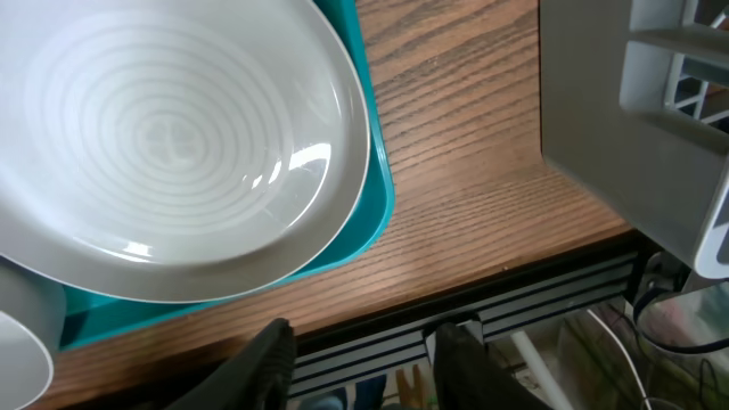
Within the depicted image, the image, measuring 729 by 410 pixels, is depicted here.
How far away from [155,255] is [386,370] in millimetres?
197

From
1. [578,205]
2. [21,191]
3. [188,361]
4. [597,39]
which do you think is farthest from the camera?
[188,361]

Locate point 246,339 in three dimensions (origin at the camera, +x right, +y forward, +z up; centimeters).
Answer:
(-9.1, 28.1, -10.2)

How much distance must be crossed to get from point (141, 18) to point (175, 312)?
16.2 centimetres

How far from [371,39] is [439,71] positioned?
38 millimetres

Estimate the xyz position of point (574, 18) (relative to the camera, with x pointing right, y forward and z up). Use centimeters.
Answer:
(8.9, 15.7, 8.0)

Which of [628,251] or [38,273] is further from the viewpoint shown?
[628,251]

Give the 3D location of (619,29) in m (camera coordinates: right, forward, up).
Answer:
(0.095, 0.137, 0.067)

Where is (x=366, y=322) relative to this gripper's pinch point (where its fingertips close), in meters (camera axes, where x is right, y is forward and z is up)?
(0.001, 0.191, -0.056)

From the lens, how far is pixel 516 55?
0.186 metres

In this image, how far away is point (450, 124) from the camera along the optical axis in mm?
203

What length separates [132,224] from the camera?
0.654 feet

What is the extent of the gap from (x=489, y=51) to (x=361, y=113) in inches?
2.86

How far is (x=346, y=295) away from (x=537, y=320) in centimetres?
15.9

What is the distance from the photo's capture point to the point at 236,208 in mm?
205

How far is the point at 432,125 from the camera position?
20.2 cm

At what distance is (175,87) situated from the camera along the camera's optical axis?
16.2 centimetres

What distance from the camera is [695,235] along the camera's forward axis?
140mm

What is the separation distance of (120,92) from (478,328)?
10.61 inches

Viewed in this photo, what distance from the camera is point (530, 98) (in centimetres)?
20.2

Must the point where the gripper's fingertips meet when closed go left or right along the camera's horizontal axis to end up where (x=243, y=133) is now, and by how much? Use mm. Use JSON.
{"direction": "left", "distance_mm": 59}

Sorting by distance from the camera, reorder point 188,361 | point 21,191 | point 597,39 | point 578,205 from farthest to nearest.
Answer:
1. point 188,361
2. point 578,205
3. point 21,191
4. point 597,39

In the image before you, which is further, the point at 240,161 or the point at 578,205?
the point at 578,205

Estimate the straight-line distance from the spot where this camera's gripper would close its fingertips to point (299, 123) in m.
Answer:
0.119

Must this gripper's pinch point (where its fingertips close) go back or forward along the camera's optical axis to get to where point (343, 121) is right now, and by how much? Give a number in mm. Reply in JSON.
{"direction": "forward", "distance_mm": 86}

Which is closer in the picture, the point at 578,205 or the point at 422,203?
the point at 422,203

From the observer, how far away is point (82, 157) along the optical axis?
0.568 ft
